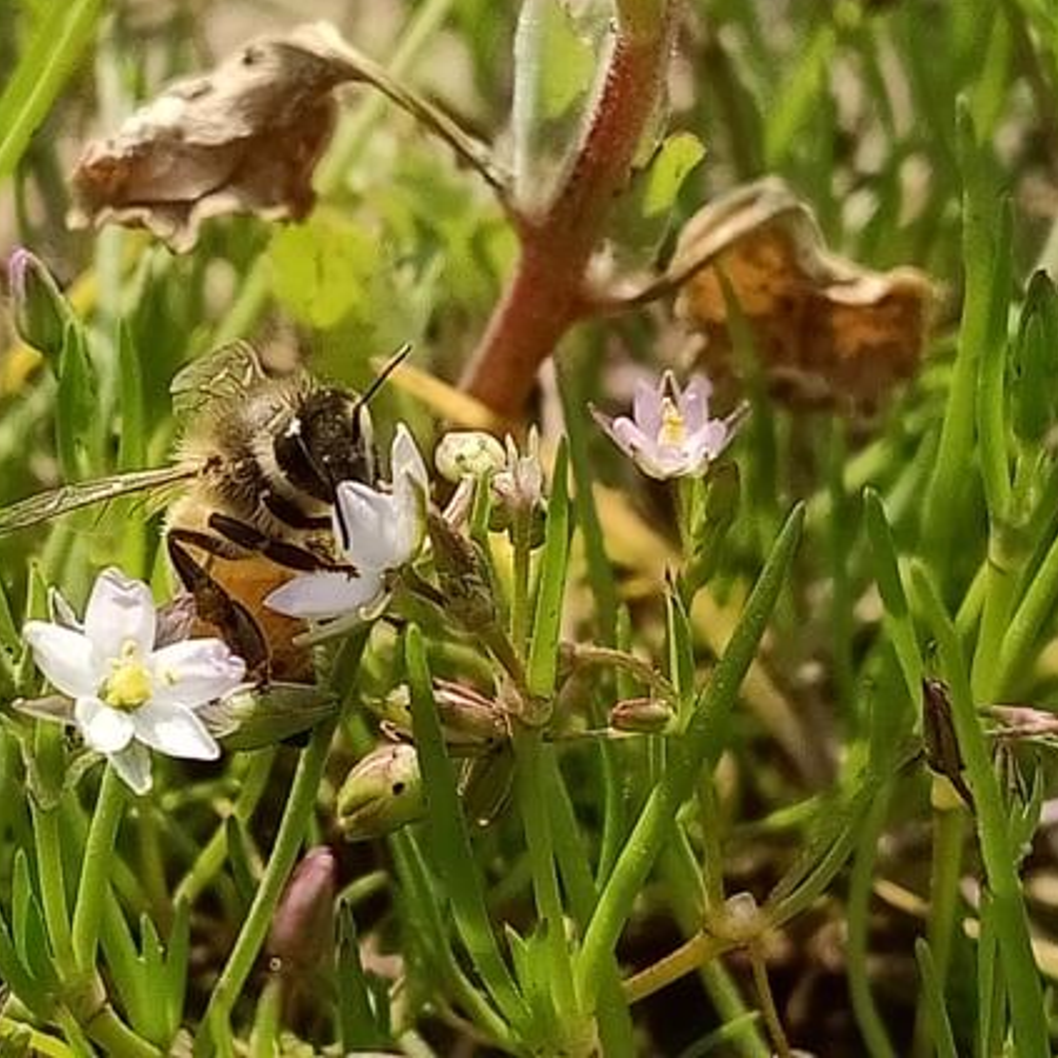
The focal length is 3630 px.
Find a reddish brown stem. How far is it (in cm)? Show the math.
Location: (569, 231)
Edges: (488, 406), (669, 26)
Size in pixels = sqrt((669 - 488)^2 + (406 - 26)^2) = 421 px
Physical size: about 1.8 cm
Distance = focal length * physical size / size in pixels = 3630 * 1.8 / 421 = 15.5 cm
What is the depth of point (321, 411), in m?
0.121
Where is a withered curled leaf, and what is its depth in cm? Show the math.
Location: (241, 138)
Edges: (76, 193), (406, 88)
Size in pixels = sqrt((406 - 76)^2 + (193 - 88)^2) = 346 px
Physical size: about 1.5 cm
Distance = focal length * physical size / size in pixels = 3630 * 1.5 / 346 = 15.7 cm
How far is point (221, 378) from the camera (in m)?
0.124
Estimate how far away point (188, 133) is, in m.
0.157
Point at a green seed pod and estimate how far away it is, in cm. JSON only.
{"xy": [268, 714], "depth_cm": 11.7}
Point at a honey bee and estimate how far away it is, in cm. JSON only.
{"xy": [238, 491], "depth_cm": 12.2}
